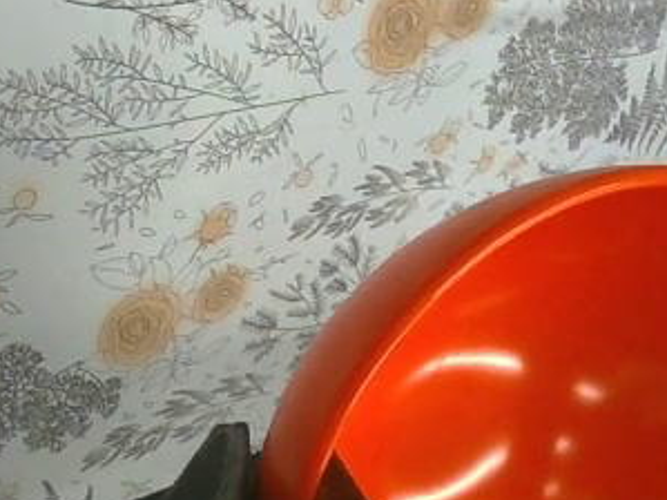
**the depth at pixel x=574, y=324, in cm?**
17.2 cm

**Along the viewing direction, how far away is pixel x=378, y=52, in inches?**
15.2 in

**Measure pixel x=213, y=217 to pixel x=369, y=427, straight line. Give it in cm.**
21.4 cm

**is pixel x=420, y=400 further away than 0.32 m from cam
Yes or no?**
no

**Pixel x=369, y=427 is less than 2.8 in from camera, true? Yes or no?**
no

